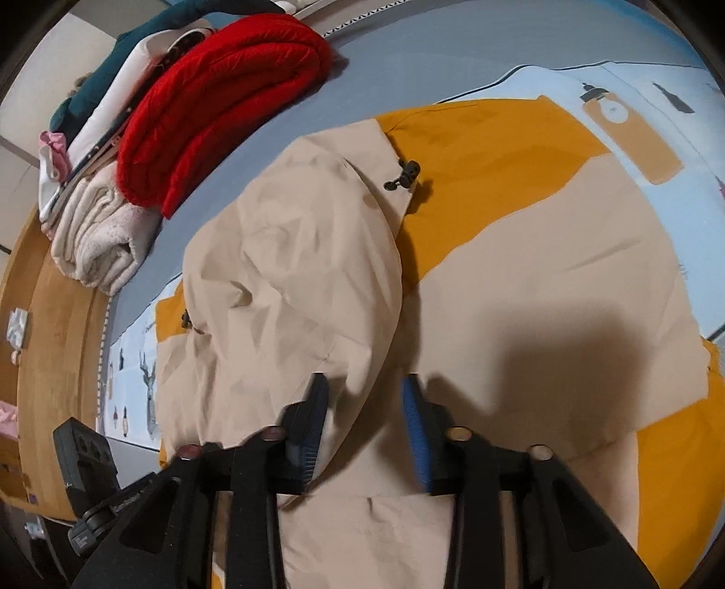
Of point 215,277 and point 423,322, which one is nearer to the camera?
point 423,322

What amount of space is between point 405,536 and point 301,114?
21.61 inches

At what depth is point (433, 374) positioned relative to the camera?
15.4cm

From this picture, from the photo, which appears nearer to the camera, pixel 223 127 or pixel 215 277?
pixel 215 277

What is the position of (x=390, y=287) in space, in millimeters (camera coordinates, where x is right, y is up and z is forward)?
(16, 11, 158)

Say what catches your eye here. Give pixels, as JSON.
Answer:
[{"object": "jacket", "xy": [317, 254]}]

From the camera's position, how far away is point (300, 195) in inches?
7.52

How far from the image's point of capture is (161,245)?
556 millimetres

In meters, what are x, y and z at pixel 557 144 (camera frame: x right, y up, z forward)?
(0.148, 0.124, 0.148)

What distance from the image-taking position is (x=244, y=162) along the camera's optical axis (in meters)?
0.43

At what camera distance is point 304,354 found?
0.538ft

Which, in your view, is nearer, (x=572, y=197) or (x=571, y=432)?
(x=571, y=432)

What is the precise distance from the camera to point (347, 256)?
0.16m

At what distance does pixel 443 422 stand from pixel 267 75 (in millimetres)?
561

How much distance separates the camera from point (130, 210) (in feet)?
1.71

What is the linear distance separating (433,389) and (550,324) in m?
0.08

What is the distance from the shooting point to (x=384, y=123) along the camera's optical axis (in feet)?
0.79

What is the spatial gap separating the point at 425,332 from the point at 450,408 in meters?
0.05
